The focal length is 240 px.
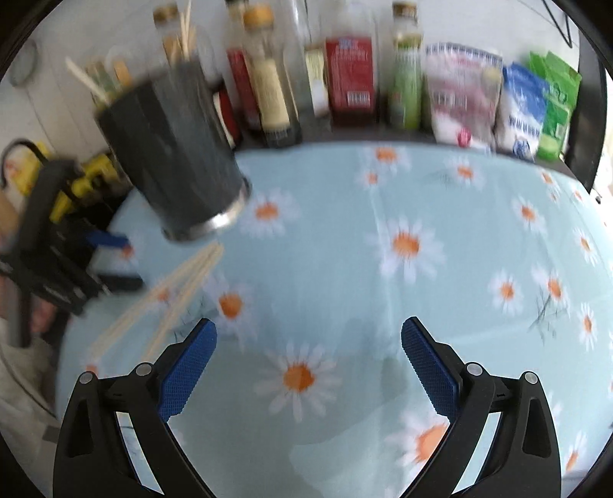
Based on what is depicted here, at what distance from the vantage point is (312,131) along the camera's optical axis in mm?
315

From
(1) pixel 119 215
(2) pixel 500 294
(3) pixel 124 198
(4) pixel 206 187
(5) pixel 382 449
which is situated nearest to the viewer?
(5) pixel 382 449

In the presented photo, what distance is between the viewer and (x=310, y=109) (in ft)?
0.93

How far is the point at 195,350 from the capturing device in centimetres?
8.7

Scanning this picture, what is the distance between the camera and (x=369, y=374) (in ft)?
0.44

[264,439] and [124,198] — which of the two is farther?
[124,198]

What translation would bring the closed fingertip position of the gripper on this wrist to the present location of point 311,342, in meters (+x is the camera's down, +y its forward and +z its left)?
(0.023, 0.023, -0.002)

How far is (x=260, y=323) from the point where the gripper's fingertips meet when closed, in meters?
0.05

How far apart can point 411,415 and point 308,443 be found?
0.07m

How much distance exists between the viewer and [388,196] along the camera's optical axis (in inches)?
8.71

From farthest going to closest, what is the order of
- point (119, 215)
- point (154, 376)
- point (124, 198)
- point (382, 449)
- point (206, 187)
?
point (124, 198) > point (119, 215) > point (206, 187) > point (382, 449) > point (154, 376)

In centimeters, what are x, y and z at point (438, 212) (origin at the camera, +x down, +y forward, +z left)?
(-4.1, 20.2, -12.9)

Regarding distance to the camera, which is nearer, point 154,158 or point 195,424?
point 195,424

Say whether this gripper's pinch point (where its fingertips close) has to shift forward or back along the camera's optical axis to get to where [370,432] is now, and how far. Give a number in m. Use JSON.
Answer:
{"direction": "back", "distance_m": 0.019}

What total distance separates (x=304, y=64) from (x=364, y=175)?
6.77 inches

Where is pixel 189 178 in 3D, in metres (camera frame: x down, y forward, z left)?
(-0.065, 0.176, 0.099)

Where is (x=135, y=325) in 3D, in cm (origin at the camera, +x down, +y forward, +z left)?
(6.6, 17.3, 16.1)

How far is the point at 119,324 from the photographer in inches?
6.86

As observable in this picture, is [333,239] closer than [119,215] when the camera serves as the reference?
Yes

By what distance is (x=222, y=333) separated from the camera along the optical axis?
163mm

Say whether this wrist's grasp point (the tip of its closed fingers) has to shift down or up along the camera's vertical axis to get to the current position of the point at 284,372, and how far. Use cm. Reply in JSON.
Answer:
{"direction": "down", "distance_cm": 4.1}

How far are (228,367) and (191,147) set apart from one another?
0.559 ft

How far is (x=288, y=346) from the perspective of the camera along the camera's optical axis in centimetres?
15.2

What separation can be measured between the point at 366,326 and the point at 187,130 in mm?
197

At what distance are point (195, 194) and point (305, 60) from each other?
0.21 meters

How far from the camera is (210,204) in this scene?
0.21 m

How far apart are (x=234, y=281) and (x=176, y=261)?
2.95 inches
